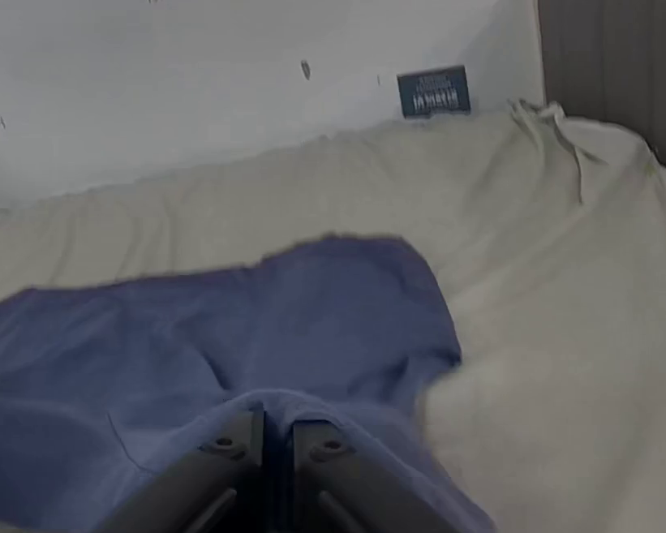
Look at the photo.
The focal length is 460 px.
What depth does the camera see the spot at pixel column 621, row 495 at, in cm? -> 24.7cm.
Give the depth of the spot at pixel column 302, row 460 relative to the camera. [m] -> Roughly 0.086m from the viewpoint.
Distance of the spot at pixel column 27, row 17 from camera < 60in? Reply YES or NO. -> YES.
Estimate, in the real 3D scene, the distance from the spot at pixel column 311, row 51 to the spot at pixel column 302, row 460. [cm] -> Best guess: 112.1cm.
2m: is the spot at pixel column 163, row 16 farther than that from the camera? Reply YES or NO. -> NO.
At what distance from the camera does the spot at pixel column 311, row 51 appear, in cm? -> It's about 105.3cm away.
